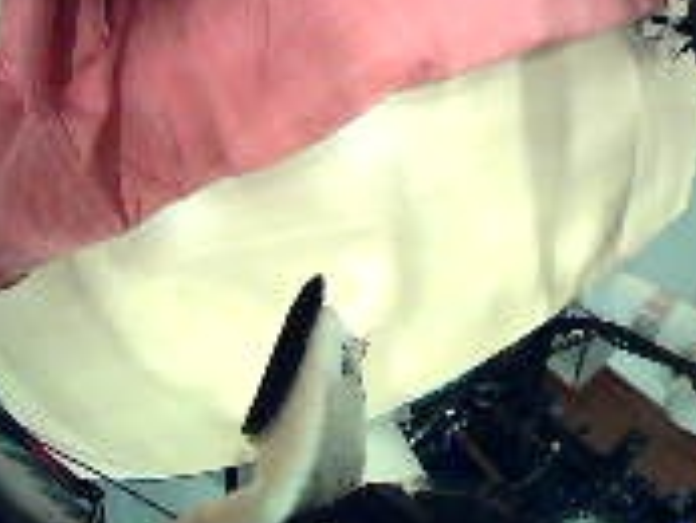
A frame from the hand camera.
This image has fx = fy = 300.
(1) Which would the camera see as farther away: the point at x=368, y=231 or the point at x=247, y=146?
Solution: That's the point at x=368, y=231.
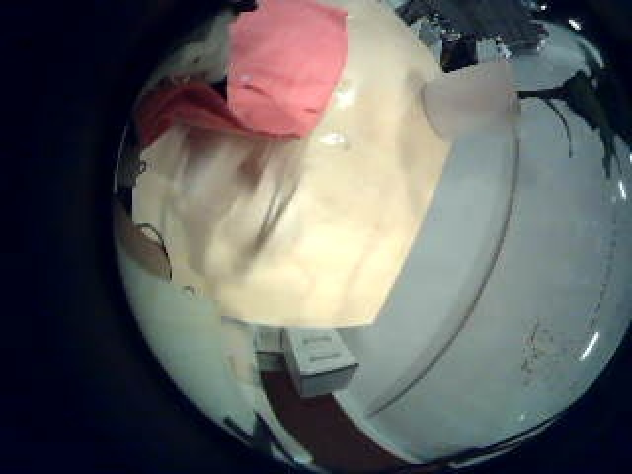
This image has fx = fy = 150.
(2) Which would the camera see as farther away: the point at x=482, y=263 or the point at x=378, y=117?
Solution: That's the point at x=482, y=263.
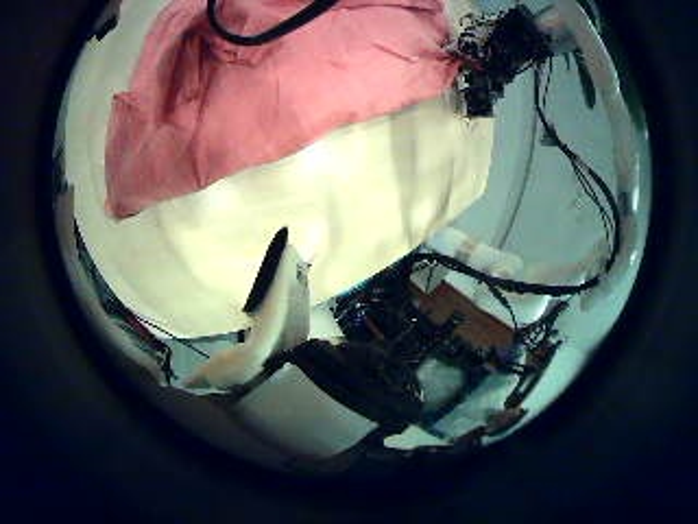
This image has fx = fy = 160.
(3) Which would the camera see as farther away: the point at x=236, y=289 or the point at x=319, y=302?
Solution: That's the point at x=319, y=302.
